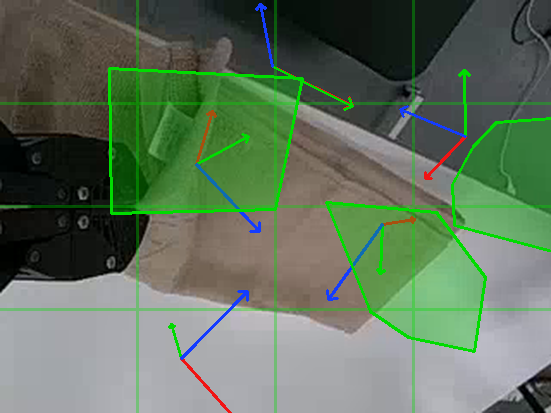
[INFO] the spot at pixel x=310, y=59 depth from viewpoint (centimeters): 108.1
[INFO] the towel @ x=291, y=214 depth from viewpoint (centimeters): 32.4
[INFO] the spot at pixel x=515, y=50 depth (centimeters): 123.8
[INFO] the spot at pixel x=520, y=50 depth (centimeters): 124.3
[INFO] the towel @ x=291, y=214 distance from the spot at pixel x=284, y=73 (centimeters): 85.8
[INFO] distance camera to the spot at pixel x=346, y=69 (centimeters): 112.5
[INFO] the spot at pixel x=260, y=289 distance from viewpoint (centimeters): 36.4
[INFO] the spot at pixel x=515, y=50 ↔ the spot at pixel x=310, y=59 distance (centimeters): 72.3
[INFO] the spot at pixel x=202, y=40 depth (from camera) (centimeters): 98.7
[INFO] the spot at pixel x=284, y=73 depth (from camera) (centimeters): 108.5
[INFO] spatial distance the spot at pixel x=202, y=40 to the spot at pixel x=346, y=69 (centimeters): 43.4
